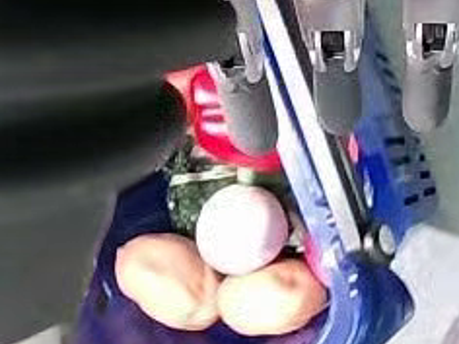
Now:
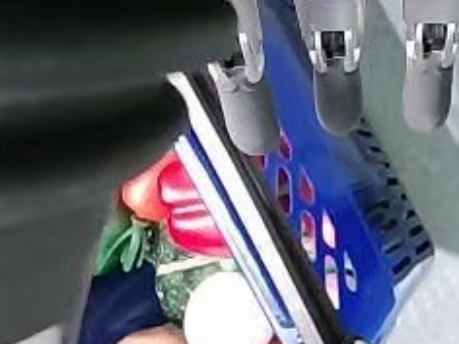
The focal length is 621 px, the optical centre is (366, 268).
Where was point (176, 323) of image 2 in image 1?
[184, 233]
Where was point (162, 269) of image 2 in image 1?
[177, 179]
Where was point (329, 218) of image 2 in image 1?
[353, 132]
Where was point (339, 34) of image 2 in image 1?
on the gripper
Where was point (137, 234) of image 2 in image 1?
hidden
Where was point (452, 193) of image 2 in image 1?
out of view
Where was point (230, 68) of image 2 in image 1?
on the gripper
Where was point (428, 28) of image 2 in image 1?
on the gripper
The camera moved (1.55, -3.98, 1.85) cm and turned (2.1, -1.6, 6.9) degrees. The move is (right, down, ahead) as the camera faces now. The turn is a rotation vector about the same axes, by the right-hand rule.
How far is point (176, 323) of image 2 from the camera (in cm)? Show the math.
Match in image 1: (184, 233)
Lens distortion: small
Corrected for the turn = (184, 233) rotated by (-2.1, 1.6, -6.9) degrees = (201, 277)
Disparity in y = 277 - 323 = -46 px
Pixels from centre = 277 - 268 = 9 px
Depth = (focal length × move down - pixels from centre × move ahead) / disparity = (621 × (-3.98) - 9 × 1.85) / (-46) = (-2471.58 - 16.65) / (-46) = -2488.23 / (-46) = 54.1 cm
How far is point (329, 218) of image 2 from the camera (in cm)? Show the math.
Match in image 1: (353, 132)
Lens distortion: small
Corrected for the turn = (353, 132) rotated by (-2.1, 1.6, -6.9) degrees = (356, 157)
Disparity in y = 157 - 218 = -61 px
Pixels from centre = 157 - 268 = -111 px
Depth = (focal length × move down - pixels from centre × move ahead) / disparity = (621 × (-3.98) - (-111) × 1.85) / (-61) = (-2471.58 - (-205.35)) / (-61) = -2266.23 / (-61) = 37.2 cm
